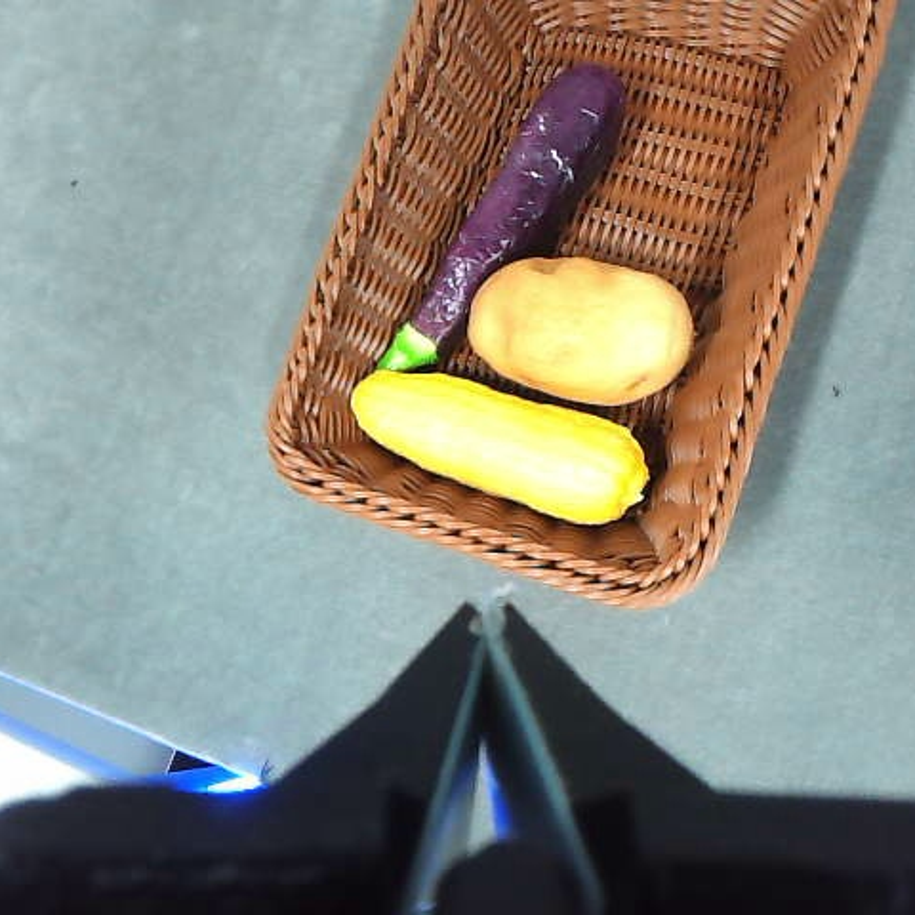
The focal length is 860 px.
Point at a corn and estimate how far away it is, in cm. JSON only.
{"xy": [565, 462], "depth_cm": 34.8}
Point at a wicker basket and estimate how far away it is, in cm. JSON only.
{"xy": [746, 90], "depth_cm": 40.8}
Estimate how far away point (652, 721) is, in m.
0.38
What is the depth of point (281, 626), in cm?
41.2
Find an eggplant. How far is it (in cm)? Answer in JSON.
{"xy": [565, 143], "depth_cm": 36.9}
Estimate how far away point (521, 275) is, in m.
0.35
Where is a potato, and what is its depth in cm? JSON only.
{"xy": [582, 328], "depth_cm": 33.8}
